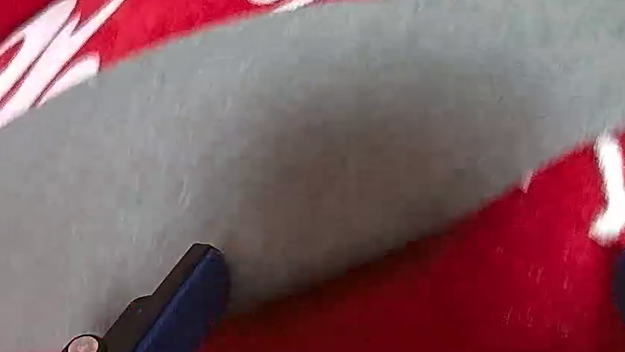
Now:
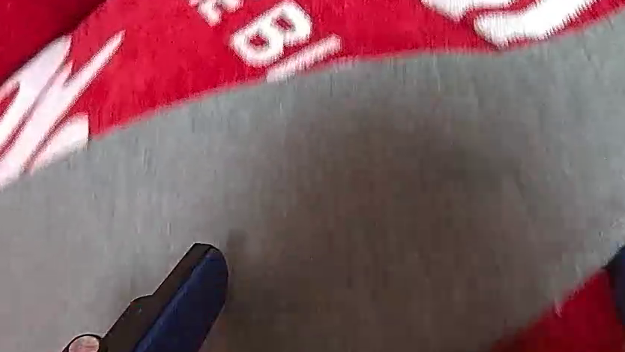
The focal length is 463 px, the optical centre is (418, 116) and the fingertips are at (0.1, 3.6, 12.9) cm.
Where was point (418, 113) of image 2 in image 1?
[405, 38]
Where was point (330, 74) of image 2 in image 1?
[329, 7]
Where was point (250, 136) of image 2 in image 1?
[254, 63]
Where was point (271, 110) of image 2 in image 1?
[275, 36]
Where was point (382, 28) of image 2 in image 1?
out of view
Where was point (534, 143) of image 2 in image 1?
[505, 62]
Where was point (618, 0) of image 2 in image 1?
out of view
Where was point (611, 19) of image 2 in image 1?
out of view
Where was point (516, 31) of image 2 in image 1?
out of view
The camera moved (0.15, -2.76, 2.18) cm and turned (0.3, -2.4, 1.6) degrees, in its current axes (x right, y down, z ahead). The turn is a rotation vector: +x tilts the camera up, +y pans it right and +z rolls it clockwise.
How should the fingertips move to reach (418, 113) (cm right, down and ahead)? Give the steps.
Same point in image 1: (405, 38)
Lens distortion: small
Without the rotation = (405, 38) rotated by (-0.3, 2.4, -1.6) degrees = (422, 41)
Shift in y = 41 − 113 = -72 px
Pixels from centre = 41 − 116 = -75 px
Depth = (focal length × move down − pixels from centre × move ahead) ÷ shift = (463 × (-2.76) − (-75) × 2.18) ÷ (-72) = (-1277.88 − (-163.5)) ÷ (-72) = -1114.38 ÷ (-72) = 15.5 cm
Right of the camera = (x − centre x) × depth ÷ focal length = (418 − 418) × 15.5 ÷ 463 = 0.0 cm
Down from the camera = (y − centre y) × depth ÷ focal length = (113 − 116) × 15.5 ÷ 463 = -0.1 cm
Offset = (right, down, depth) − fingertips = (0.0, -0.1, 15.5) − (0.1, 3.6, 12.9) = (-0.1, -3.7, 2.6) cm
Between the fingers? no
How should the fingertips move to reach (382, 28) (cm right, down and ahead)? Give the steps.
Same point in image 1: out of view, so can't triangulate
Depth ≈ 19.0 cm
Right of the camera = (x − centre x) × depth ÷ focal length = (382 − 418) × 19.0 ÷ 463 = -1.5 cm
Down from the camera = (y − centre y) × depth ÷ focal length = (28 − 116) × 19.0 ÷ 463 = -3.6 cm
Offset = (right, down, depth) − fingertips = (-1.5, -3.6, 19.0) − (0.1, 3.6, 12.9) = (-1.6, -7.2, 6.1) cm
Between the fingers? no
